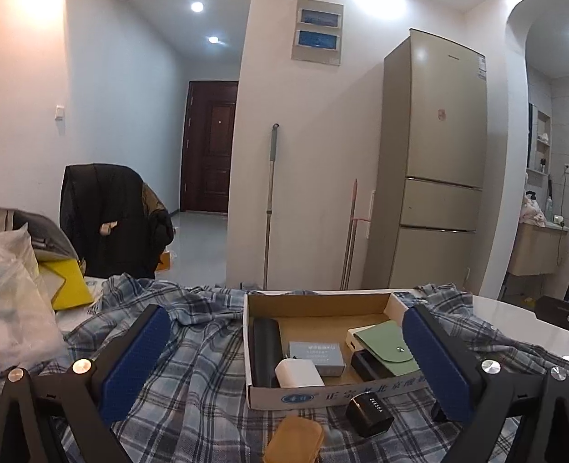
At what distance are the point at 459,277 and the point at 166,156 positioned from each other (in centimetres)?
372.2

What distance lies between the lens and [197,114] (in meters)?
4.097

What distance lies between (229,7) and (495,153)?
2600 mm

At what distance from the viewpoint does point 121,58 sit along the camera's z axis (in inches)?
76.09

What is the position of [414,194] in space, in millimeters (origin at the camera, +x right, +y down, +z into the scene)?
(660, -188, 1309)

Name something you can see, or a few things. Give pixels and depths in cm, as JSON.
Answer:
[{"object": "orange case", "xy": [293, 445], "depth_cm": 18.7}, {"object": "small black box", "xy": [369, 413], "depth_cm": 21.5}, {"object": "shallow cardboard box", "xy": [319, 394], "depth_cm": 24.1}, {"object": "grey box", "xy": [316, 351], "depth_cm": 31.8}, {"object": "black case", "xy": [267, 351], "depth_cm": 31.9}, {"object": "green pouch", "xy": [387, 348], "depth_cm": 31.4}]

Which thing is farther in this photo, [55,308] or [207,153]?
[207,153]

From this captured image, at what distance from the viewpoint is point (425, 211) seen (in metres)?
1.329

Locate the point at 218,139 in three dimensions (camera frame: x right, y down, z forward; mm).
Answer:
(-1051, -1447, 4197)

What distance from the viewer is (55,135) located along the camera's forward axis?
53.38 inches

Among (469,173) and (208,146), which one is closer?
(469,173)

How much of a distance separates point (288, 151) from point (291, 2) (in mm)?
1111

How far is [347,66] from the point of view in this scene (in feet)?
5.196

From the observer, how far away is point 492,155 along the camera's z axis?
4.781ft

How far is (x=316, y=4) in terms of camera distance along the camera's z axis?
1.453m

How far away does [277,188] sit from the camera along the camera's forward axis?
5.805 ft

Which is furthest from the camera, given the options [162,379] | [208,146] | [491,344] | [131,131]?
[208,146]

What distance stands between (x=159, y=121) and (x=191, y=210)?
5.435 ft
